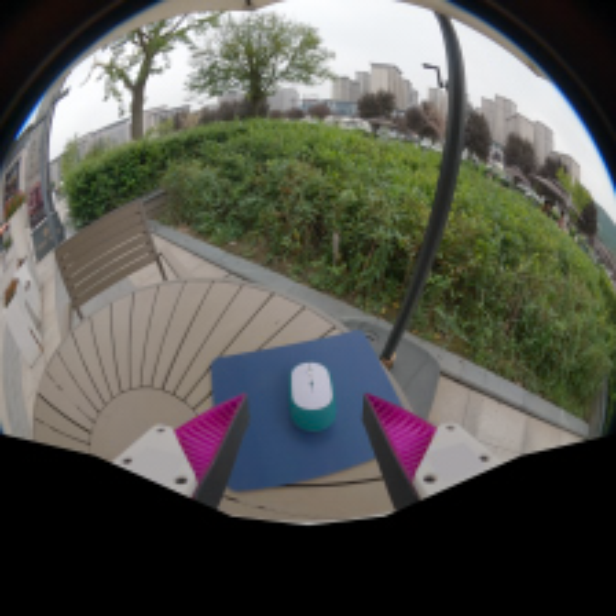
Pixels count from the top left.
Query: Which direction would be a mistaken instruction for sliding from the small pale rounded mouse at column 312, row 405 over to the green hedge at column 507, row 292 in this image, left or right?
Result: left
Query: Suppose a tracker confused the two and placed the green hedge at column 507, row 292 at the small pale rounded mouse at column 312, row 405's location. In the image, is its error toward the right or left?
Result: left
Query: Switching sharp focus from the small pale rounded mouse at column 312, row 405 to the green hedge at column 507, row 292, should the focus distance move farther or nearer?
Result: farther
